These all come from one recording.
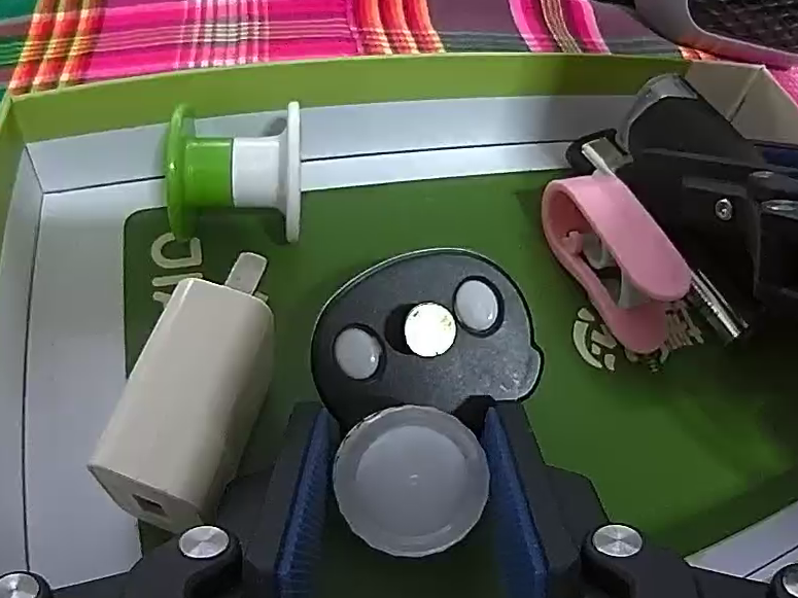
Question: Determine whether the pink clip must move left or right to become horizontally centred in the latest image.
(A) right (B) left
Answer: B

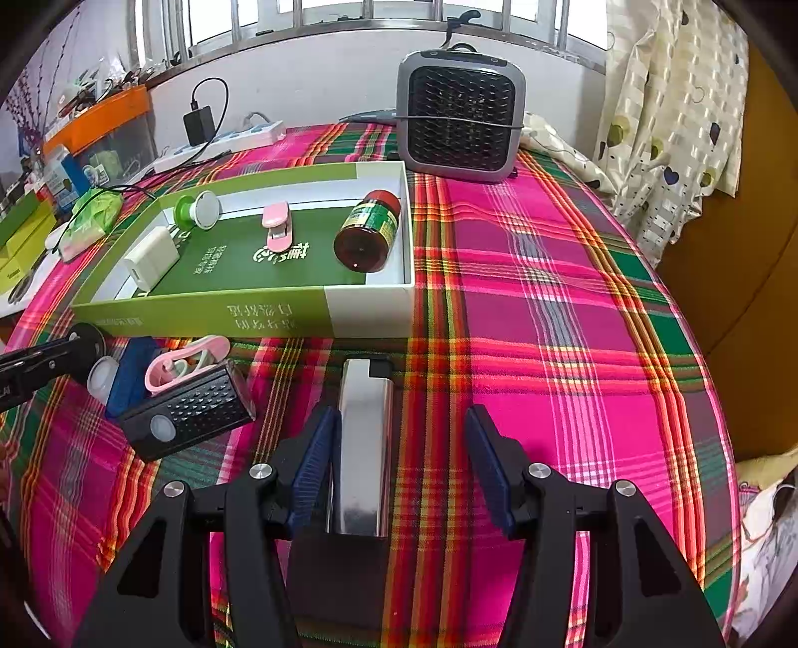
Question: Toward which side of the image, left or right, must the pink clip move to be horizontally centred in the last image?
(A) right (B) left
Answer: A

